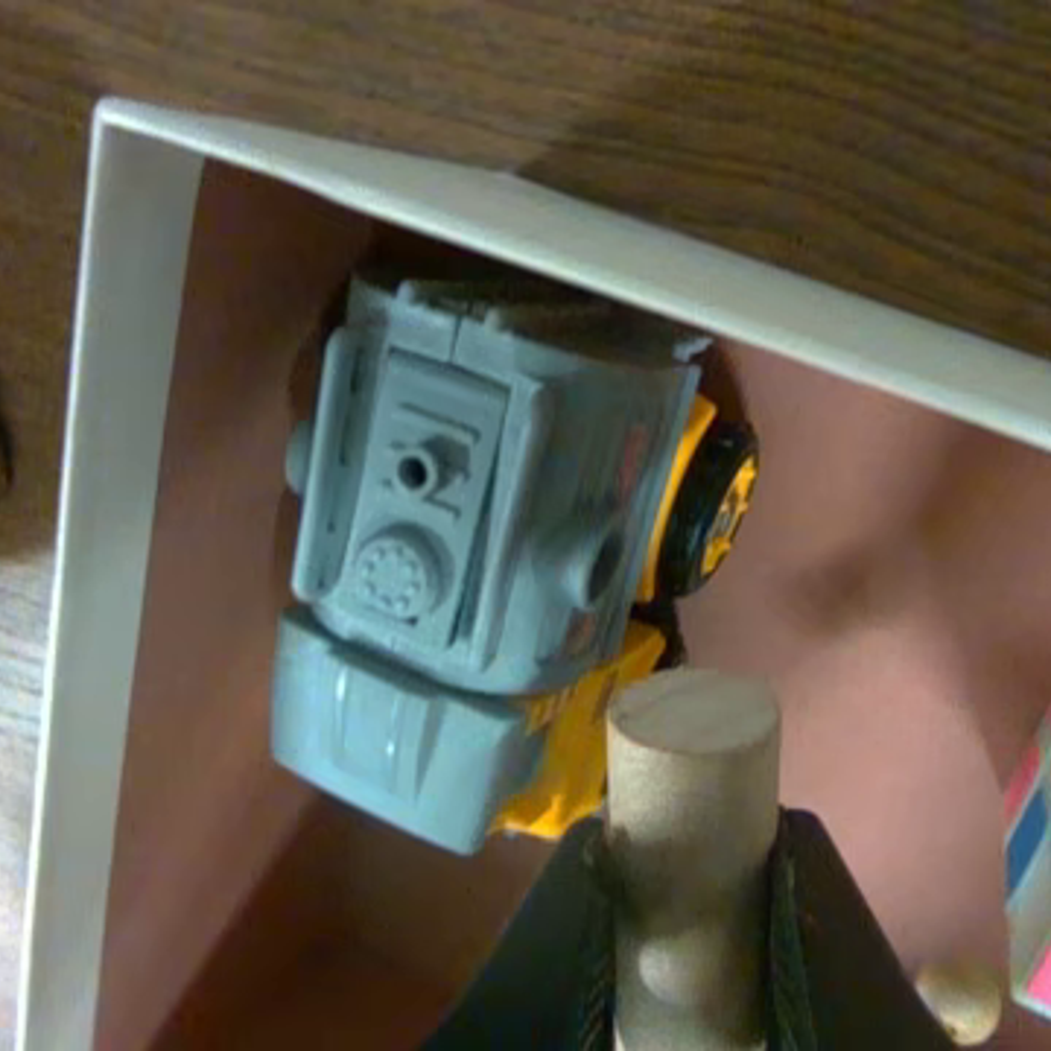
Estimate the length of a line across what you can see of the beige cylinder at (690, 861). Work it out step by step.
Real size: about 1.3 cm
Endpoints: (614, 861), (763, 861)
Apparent size = 763 - 614 = 149 px
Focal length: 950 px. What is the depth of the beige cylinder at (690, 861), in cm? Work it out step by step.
Depth = focal length * real size / apparent size = 950 * 1.3 / 149 = 8.3 cm
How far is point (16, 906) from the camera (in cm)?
28.1
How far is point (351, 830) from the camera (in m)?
0.228
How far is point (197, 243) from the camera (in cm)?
11.6
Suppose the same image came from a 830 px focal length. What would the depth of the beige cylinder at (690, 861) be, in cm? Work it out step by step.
Depth = focal length * real size / apparent size = 830 * 1.3 / 149 = 7.2 cm
